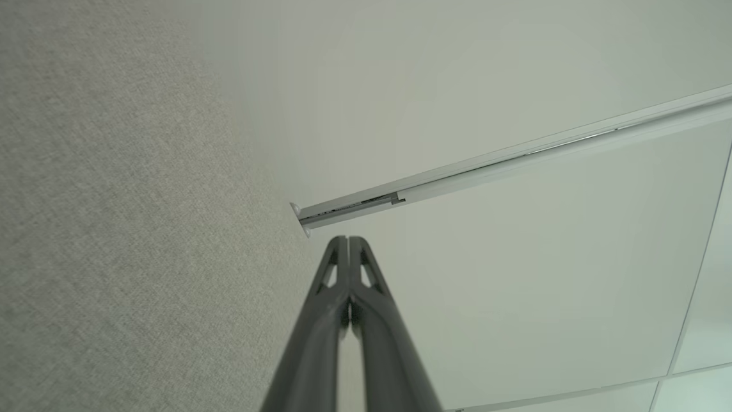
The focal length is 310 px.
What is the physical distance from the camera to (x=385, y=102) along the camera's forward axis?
26.84 inches

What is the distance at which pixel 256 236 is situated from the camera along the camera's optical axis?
29.9 centimetres

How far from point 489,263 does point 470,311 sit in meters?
0.187

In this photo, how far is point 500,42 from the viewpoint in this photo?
2.060 ft

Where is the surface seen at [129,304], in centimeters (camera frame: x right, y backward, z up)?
(-12.3, -15.3, -5.1)

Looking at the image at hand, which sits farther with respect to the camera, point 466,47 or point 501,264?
point 501,264

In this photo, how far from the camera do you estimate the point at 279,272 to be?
1.048ft

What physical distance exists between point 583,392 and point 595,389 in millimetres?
45

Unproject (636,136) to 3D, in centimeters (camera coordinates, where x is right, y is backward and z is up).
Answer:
(58.0, -68.0, 14.9)

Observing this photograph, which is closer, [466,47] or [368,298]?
[368,298]

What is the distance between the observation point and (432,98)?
2.224 ft

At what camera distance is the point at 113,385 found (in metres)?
0.133

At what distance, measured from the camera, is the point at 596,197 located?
767mm

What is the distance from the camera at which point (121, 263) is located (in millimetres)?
156

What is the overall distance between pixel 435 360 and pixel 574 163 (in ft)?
2.501

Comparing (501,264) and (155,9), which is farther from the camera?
(501,264)

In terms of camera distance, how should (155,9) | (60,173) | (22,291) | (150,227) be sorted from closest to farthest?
(22,291)
(60,173)
(150,227)
(155,9)

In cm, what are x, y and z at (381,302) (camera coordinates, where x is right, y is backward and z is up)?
(0.4, -7.7, -2.4)

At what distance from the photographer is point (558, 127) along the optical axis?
71.2cm

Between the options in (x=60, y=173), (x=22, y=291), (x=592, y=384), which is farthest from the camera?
(x=592, y=384)

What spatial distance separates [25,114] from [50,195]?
0.039 meters

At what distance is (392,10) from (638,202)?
701 mm

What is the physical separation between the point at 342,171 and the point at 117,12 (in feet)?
1.835
